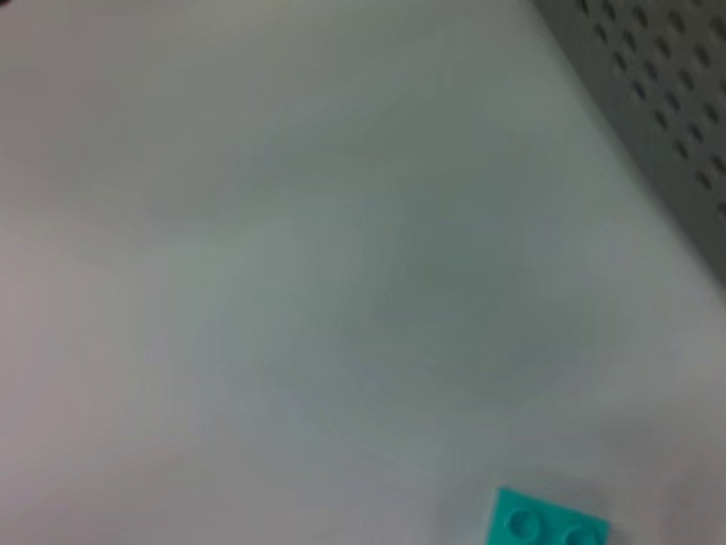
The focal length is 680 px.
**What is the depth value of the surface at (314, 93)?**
248 millimeters

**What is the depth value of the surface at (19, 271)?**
238 millimeters

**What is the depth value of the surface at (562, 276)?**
223 millimeters

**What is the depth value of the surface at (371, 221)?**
233 millimeters

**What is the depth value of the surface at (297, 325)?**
225 millimeters

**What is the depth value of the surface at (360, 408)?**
216 millimeters

